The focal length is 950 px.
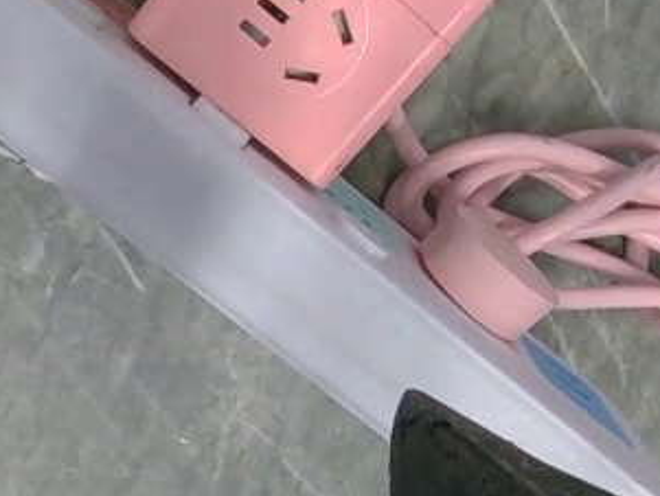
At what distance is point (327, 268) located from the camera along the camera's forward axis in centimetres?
21.0

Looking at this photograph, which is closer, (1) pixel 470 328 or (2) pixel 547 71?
(1) pixel 470 328

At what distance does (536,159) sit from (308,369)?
0.357 ft

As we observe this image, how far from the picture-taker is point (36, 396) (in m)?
0.291

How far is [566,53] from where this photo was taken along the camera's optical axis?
327mm

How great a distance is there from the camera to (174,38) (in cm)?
21.0

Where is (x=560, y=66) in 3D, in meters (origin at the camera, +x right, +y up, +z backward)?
(0.072, 0.058, -0.327)

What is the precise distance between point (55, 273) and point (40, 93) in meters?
0.106

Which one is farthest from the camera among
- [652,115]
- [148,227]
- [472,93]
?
[652,115]

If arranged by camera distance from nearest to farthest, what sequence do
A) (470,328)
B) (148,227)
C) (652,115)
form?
(148,227)
(470,328)
(652,115)

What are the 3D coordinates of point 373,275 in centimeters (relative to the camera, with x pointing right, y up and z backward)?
(0.9, -0.6, -21.1)

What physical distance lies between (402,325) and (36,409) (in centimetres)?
13.7

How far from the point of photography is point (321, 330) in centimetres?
21.4

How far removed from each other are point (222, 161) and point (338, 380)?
5.6 centimetres

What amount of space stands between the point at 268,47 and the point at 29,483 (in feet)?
0.553

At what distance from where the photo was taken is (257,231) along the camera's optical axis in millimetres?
206

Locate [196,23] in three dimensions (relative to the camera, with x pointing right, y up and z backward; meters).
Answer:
(-0.030, 0.050, -0.210)

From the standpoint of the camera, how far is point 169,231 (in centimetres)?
20.3

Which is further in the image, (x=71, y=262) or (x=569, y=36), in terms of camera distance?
(x=569, y=36)

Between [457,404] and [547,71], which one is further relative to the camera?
[547,71]

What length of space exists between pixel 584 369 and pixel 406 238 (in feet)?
0.360

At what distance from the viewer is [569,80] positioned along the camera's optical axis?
329 millimetres

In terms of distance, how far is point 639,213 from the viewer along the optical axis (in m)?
0.315
